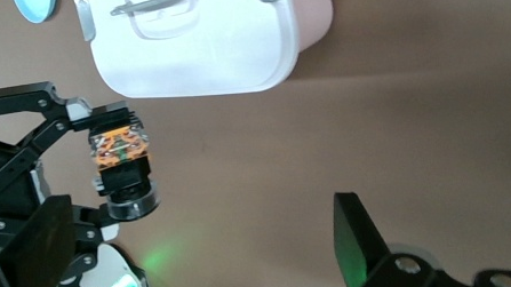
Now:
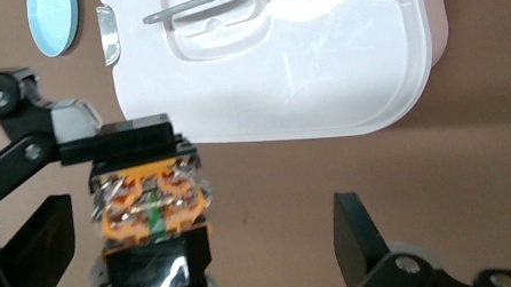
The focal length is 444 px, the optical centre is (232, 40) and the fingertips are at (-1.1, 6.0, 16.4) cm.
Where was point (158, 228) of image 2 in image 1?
[123, 158]
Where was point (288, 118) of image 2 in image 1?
[215, 80]
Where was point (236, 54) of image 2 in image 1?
[178, 36]
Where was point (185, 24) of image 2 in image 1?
[143, 13]
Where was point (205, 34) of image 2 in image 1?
[157, 21]
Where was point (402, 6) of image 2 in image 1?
[278, 10]
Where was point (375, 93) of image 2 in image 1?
[265, 65]
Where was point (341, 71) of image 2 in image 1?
[244, 50]
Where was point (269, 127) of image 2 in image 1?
[204, 86]
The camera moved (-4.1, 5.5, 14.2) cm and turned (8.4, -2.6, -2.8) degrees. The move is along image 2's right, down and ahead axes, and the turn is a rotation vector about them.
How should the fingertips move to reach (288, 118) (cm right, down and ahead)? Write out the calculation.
Match in image 1: (215, 80)
Lens distortion: small
With the camera's turn undone = (215, 80) rotated by (-8.4, 2.6, 2.8) degrees = (231, 146)
Shift in x = 231 - 288 = -57 px
Pixels from centre = 231 - 232 = -1 px
Depth = (focal length × move right - pixels from centre × move ahead) / shift = (444 × (-4.1) - (-1) × 14.2) / (-57) = (-1820.4 - (-14.2)) / (-57) = -1806.2 / (-57) = 31.7 cm
Right of the camera = (x - centre x) × depth / focal length = (288 - 232) × 31.7 / 444 = 4.0 cm
Down from the camera = (y - centre y) × depth / focal length = (118 - 40) × 31.7 / 444 = 5.6 cm
Offset = (right, down, depth) - fingertips = (4.0, 5.6, 31.7) - (-1.1, 6.0, 16.4) = (5.1, -0.4, 15.3) cm
Between the fingers? no
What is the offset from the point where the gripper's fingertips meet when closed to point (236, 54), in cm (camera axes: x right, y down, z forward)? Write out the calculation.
Match in image 1: (178, 36)
Lens distortion: small
With the camera's turn undone = (178, 36) rotated by (-8.4, 2.6, 2.8) degrees = (197, 99)
Shift in y = 99 - 54 = 45 px
Pixels from centre = 99 - 40 = 59 px
Depth = (focal length × move down - pixels from centre × move ahead) / shift = (444 × 5.5 - 59 × 14.2) / 45 = (2442 - 837.8) / 45 = 1604.2 / 45 = 35.6 cm
Right of the camera = (x - centre x) × depth / focal length = (236 - 232) × 35.6 / 444 = 0.3 cm
Down from the camera = (y - centre y) × depth / focal length = (54 - 40) × 35.6 / 444 = 1.1 cm
Offset = (right, down, depth) - fingertips = (0.3, 1.1, 35.6) - (-1.1, 6.0, 16.4) = (1.4, -4.9, 19.2) cm
Between the fingers? no
